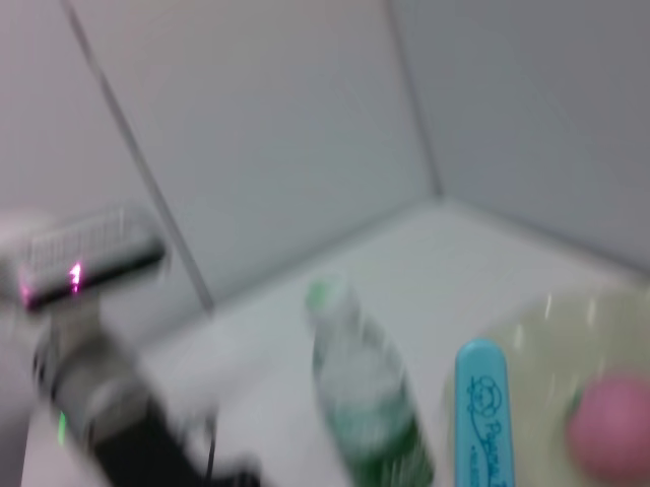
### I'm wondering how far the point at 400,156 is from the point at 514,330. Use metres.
0.425

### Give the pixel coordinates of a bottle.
366,397

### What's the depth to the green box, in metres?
No green box in this image

